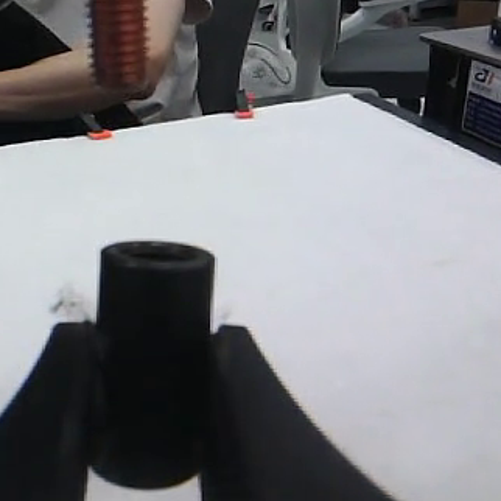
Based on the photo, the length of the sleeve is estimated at 1.4 in.
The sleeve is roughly 0.6 in across.
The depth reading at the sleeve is 4.1 in.
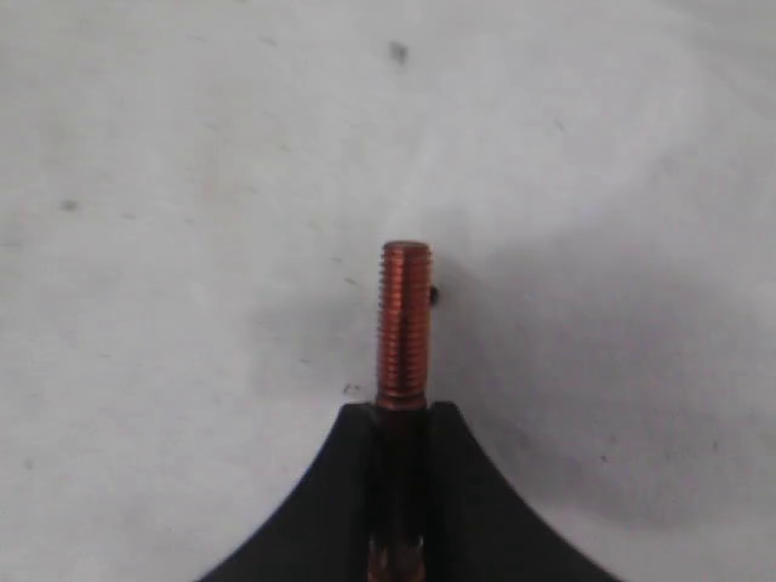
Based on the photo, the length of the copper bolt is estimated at 1.1 in.
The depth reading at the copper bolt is 3.9 in.
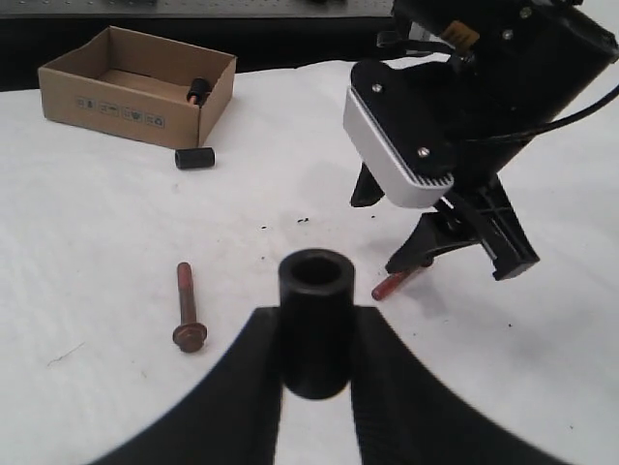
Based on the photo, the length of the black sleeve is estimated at 1.4 in.
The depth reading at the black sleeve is 4.0 in.
